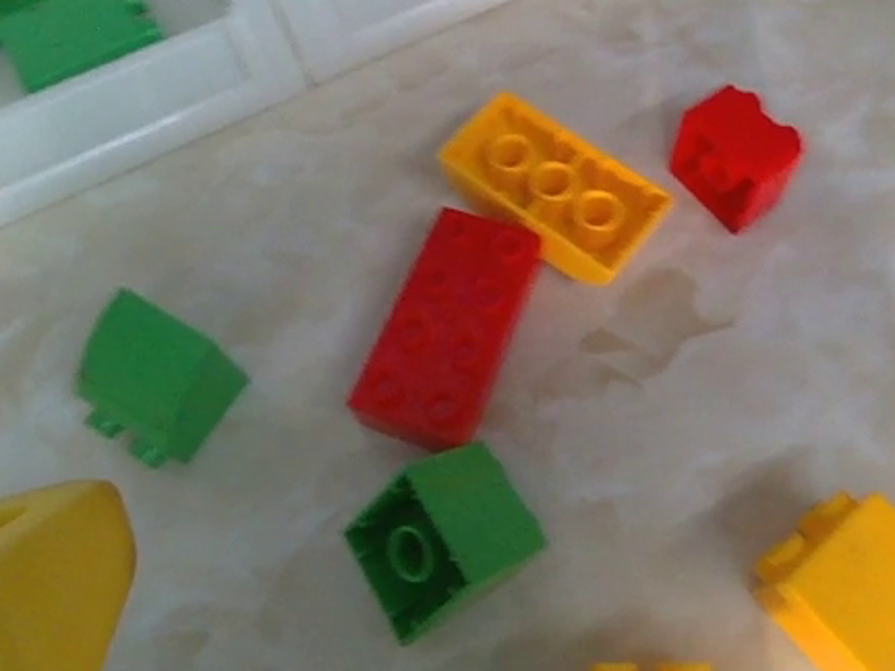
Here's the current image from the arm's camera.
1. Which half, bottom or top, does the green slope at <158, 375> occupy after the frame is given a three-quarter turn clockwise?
bottom
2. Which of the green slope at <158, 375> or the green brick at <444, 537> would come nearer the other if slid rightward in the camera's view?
the green slope
